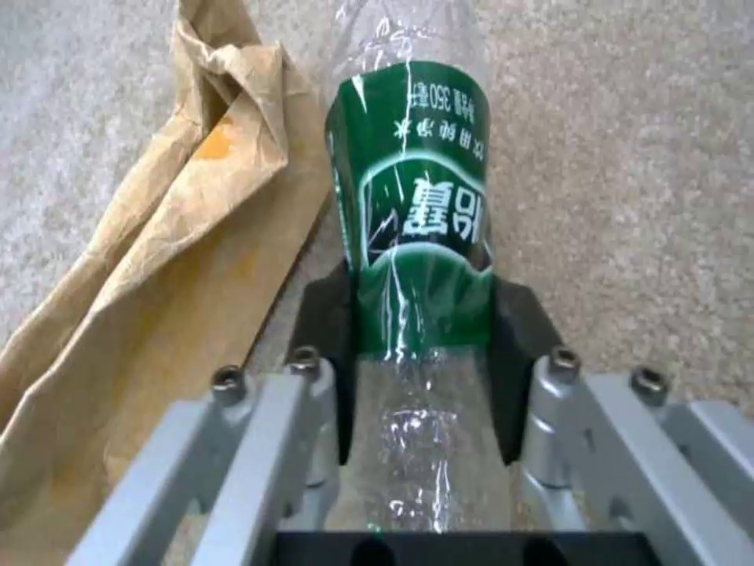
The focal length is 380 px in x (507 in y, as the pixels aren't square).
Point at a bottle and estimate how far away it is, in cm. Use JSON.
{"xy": [407, 126], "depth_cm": 10.7}
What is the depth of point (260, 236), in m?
0.162
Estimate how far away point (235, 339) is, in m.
0.165
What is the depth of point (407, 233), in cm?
10.6
